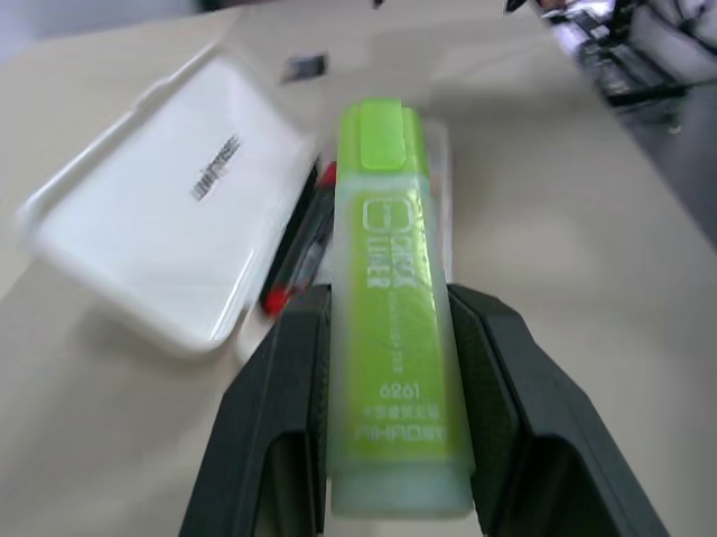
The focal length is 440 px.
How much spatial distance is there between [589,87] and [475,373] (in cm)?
34.1

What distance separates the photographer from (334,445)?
0.236 feet

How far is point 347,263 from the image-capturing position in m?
0.093

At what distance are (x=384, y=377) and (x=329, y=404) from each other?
0.010 m

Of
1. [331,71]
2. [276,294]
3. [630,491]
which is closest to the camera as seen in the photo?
[630,491]

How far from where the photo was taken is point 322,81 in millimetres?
414

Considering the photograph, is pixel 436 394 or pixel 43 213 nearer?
pixel 436 394

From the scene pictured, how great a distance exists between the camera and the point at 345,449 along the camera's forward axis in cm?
7.1

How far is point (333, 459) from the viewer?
0.234ft

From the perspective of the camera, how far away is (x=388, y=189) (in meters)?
0.106

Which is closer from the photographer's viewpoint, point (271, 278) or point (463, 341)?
point (463, 341)

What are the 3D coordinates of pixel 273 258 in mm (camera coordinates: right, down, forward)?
(-41, -6, 218)

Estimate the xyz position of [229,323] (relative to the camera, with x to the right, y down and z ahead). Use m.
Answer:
(-0.055, 0.023, 0.190)

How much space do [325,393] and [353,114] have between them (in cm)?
8.1

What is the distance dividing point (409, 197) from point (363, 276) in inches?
0.99

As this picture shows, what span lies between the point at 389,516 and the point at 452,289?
0.044 metres

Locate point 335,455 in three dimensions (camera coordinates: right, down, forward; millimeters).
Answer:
(-4, 30, 71)

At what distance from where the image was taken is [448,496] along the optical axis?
0.068m

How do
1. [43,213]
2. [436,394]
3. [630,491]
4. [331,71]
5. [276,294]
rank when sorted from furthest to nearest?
[331,71] → [276,294] → [43,213] → [436,394] → [630,491]

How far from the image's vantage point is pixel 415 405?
7.3 centimetres

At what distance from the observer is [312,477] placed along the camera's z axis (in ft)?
0.207

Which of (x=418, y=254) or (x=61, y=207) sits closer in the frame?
(x=418, y=254)
